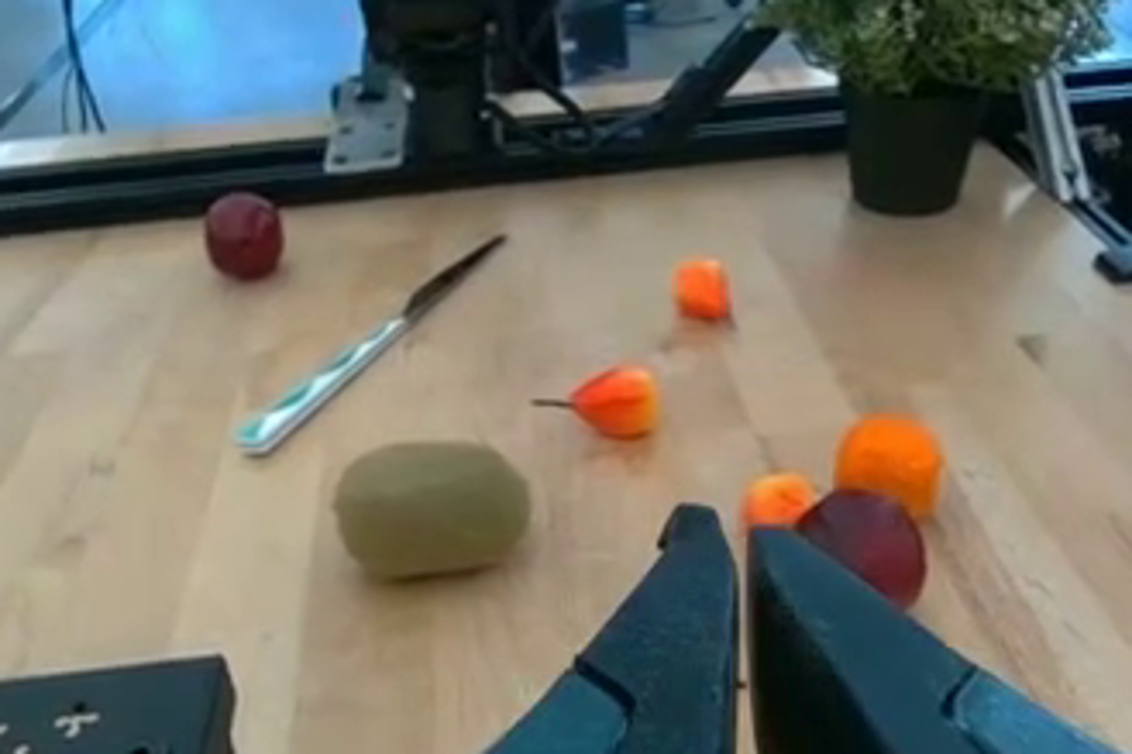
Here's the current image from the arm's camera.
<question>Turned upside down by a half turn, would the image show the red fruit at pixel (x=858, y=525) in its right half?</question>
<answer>No.</answer>
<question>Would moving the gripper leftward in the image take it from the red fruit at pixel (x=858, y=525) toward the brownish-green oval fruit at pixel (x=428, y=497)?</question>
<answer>Yes.</answer>
